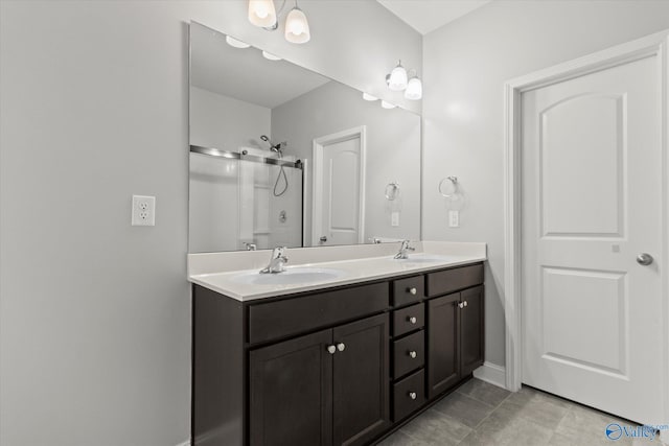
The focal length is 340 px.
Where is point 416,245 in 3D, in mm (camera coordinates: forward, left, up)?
(2645, -645, -181)

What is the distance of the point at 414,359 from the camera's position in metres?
1.73

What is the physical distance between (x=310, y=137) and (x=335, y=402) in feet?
4.58

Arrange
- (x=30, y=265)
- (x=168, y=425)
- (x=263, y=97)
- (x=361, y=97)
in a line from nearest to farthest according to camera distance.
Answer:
(x=30, y=265)
(x=168, y=425)
(x=263, y=97)
(x=361, y=97)

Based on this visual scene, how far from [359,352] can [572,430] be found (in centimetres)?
129

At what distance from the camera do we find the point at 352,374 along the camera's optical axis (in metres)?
1.42

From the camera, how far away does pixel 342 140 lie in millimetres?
2158

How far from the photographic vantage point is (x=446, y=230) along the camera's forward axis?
2562 mm

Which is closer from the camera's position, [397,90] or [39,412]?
[39,412]

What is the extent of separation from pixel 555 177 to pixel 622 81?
59 cm

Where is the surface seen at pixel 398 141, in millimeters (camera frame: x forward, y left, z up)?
(2553, -488, 619)

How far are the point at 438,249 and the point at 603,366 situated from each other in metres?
1.17

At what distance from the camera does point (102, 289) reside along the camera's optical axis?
4.21ft

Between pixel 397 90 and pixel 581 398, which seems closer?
pixel 581 398

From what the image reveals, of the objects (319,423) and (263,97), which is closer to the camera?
(319,423)

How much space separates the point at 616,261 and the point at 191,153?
230 cm

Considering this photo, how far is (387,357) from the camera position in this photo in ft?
5.20

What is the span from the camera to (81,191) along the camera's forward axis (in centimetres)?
124

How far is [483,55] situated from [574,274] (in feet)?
5.21

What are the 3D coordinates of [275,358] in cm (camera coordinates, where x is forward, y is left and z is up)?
(118, 21, -48)

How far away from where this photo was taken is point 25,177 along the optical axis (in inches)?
44.8

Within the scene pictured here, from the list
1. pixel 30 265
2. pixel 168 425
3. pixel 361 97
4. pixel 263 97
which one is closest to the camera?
pixel 30 265

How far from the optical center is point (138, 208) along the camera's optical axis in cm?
136
